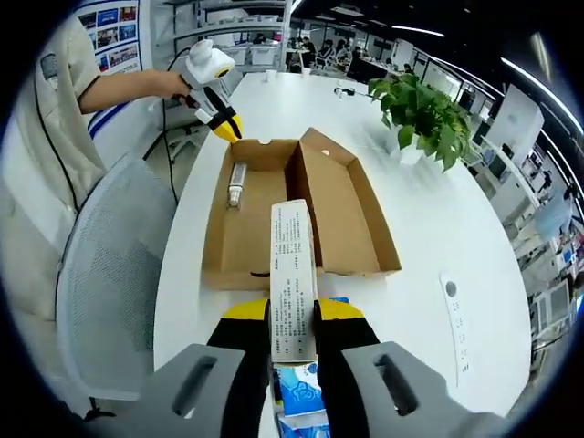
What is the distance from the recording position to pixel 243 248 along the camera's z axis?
0.330m

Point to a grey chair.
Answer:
(109, 274)

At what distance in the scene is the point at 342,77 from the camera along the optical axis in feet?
14.147

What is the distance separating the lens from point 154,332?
214mm

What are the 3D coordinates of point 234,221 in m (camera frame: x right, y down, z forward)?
(-0.114, 0.011, 0.361)

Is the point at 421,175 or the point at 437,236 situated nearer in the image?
the point at 437,236

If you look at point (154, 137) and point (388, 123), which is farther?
point (154, 137)

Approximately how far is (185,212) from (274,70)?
43.31 inches

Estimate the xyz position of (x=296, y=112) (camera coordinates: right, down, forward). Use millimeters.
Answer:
(13, -417, 702)

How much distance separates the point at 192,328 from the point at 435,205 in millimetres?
653

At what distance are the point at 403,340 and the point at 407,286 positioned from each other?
0.110 m

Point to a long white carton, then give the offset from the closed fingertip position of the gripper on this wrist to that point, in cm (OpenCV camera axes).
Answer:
(293, 274), offset (-1.1, -1.8, -1.0)

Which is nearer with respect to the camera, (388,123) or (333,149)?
(333,149)

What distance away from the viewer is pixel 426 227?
402mm

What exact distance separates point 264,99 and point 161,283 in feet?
2.804

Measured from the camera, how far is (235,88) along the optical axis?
0.955 metres

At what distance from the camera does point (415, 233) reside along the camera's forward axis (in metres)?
0.388

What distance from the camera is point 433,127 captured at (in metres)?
0.381

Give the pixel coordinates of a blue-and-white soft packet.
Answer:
[301,394]

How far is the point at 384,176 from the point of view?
0.501 metres
